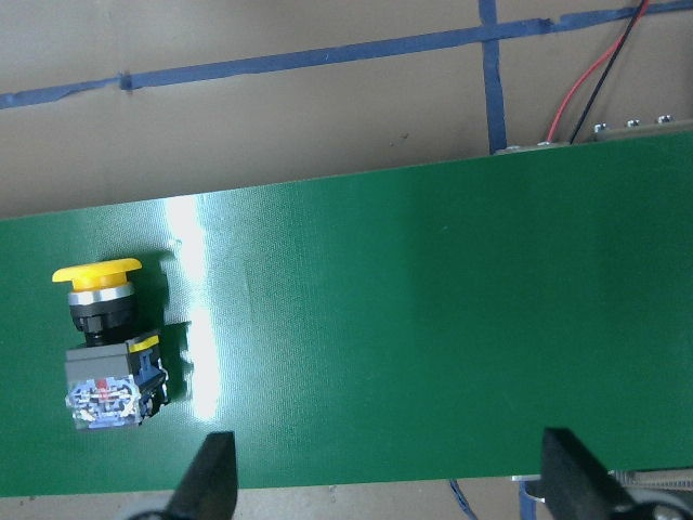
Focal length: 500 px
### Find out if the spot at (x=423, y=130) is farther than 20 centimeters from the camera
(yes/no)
yes

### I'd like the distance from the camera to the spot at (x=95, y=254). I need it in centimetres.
The distance between the lens and the spot at (x=95, y=254) is 26.5 centimeters.

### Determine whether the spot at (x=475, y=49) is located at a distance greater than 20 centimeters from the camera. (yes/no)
yes

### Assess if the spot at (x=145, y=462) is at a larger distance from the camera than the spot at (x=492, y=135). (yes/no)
no

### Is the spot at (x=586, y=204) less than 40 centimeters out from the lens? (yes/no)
yes

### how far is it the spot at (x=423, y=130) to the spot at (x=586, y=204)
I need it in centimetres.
As the crow flies, the spot at (x=423, y=130) to the spot at (x=586, y=204) is 11.5 centimeters.

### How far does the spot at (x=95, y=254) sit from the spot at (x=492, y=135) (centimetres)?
The spot at (x=492, y=135) and the spot at (x=95, y=254) sit about 23.6 centimeters from each other.

